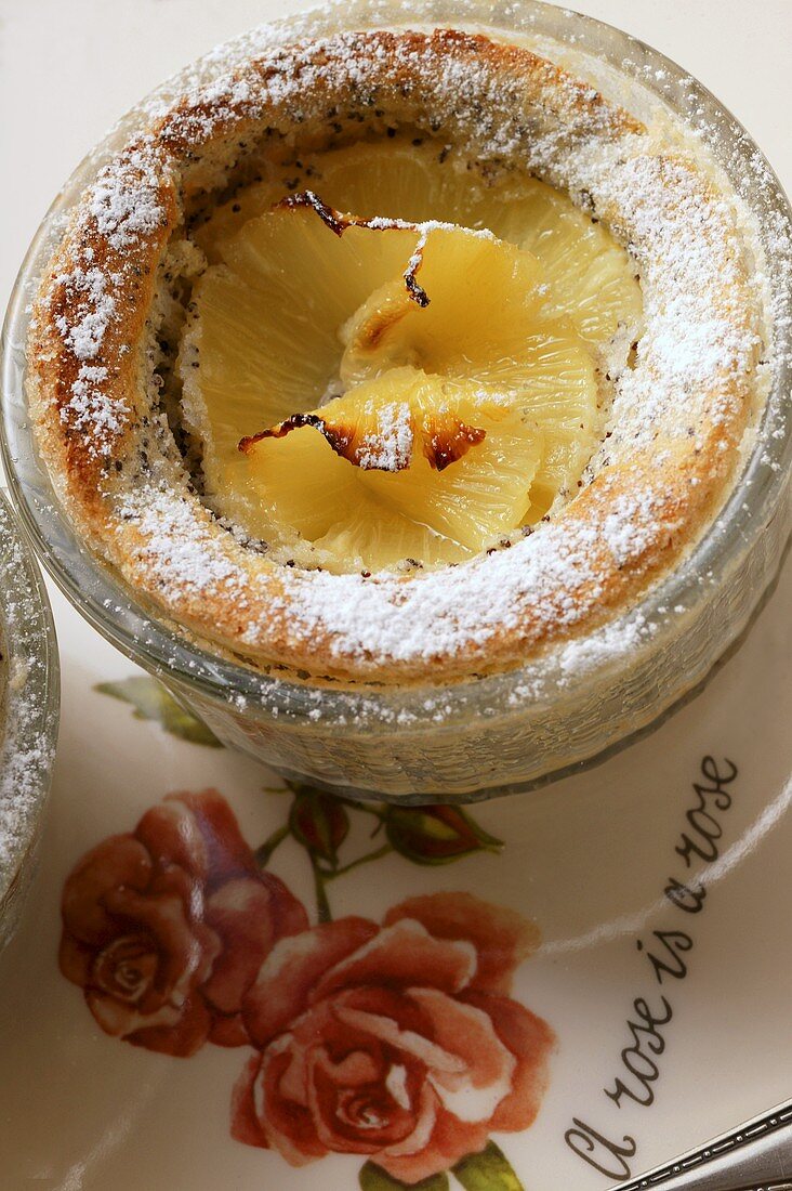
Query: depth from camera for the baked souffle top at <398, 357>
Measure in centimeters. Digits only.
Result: 24.0
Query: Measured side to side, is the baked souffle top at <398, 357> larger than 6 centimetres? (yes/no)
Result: yes
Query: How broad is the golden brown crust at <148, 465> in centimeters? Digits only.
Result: 7.9
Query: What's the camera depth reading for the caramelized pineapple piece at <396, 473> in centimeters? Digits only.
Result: 22.9
